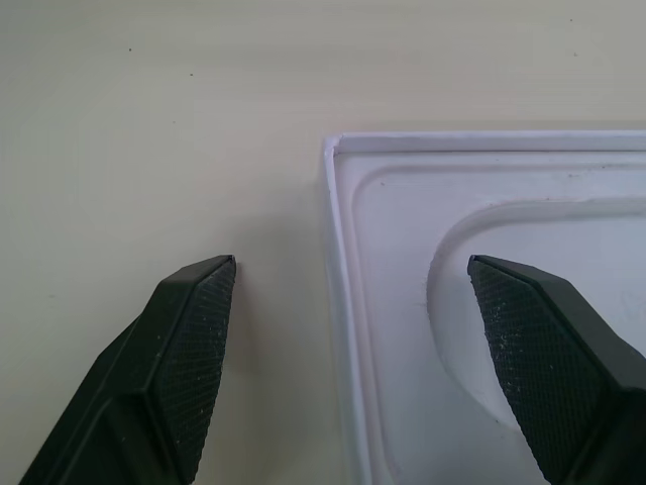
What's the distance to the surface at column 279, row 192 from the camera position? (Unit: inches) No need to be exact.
5 inches
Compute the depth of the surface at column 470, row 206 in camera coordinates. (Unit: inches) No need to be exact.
5 inches
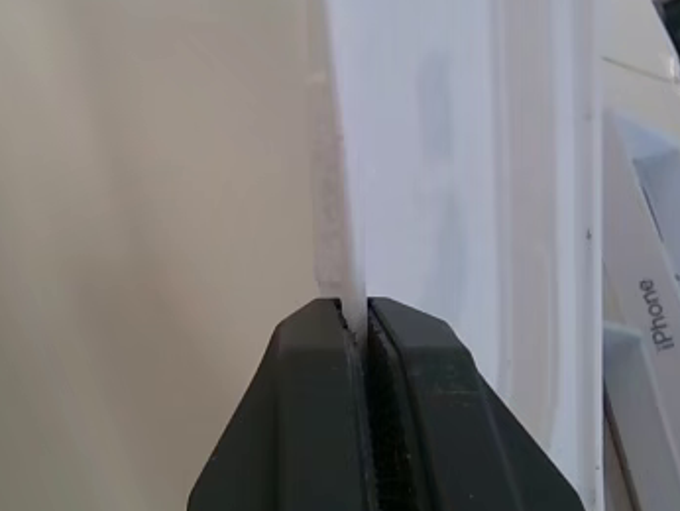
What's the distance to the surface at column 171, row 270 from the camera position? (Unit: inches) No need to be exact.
7 inches
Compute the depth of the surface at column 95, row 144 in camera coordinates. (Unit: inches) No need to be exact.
7 inches
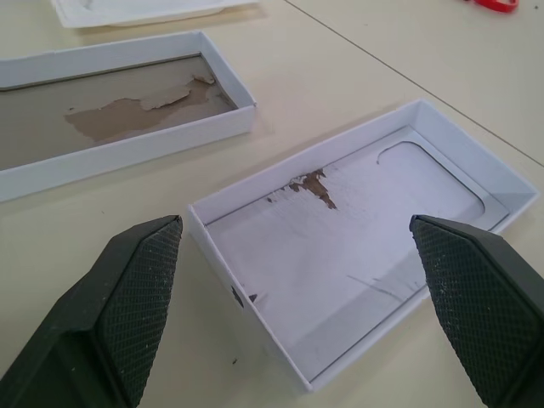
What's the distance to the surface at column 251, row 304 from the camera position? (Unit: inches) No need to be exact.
6 inches
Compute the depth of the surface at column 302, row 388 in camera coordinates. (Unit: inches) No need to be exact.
6 inches
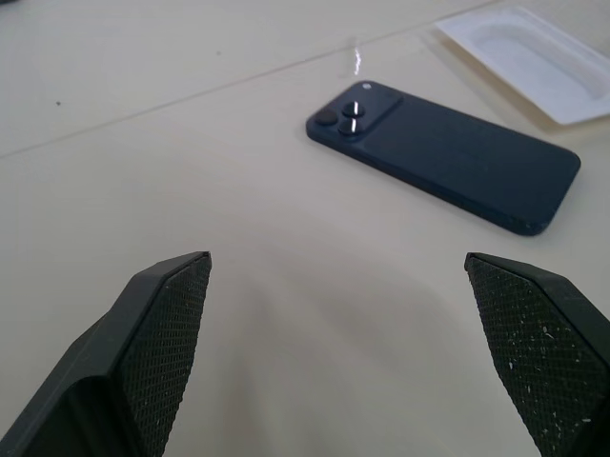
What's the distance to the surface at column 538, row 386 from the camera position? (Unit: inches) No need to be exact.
3 inches
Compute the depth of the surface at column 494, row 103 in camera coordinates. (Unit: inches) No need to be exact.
11 inches
